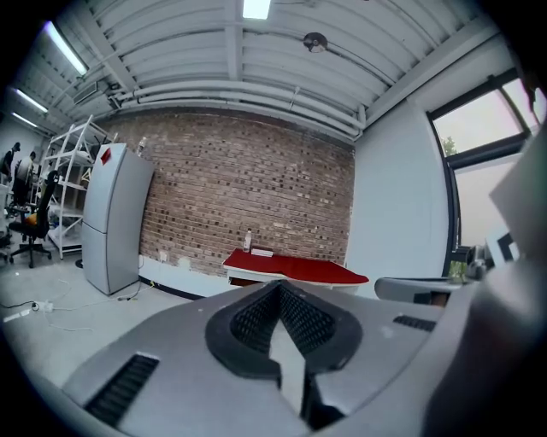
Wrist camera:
**Question:** Estimate the real-world distance between the spot at pixel (366, 292) and the spot at pixel (340, 226).
**Answer:** 0.87 metres

**Question:** How far away does the spot at pixel (186, 148) sit from the point where this was shot?
**Answer:** 1.33 metres

**Question:** Find the distance between the spot at pixel (392, 177) and the camera.
**Answer:** 1.09 metres

**Question:** What's the distance from my viewpoint to the spot at pixel (366, 292)?
**Answer:** 1.15 metres

**Question:** i need the depth for the spot at pixel (294, 253)
**Answer:** 1.50 metres

**Question:** Distance of the spot at pixel (340, 177) from the lens?
**Answer:** 1.65 metres

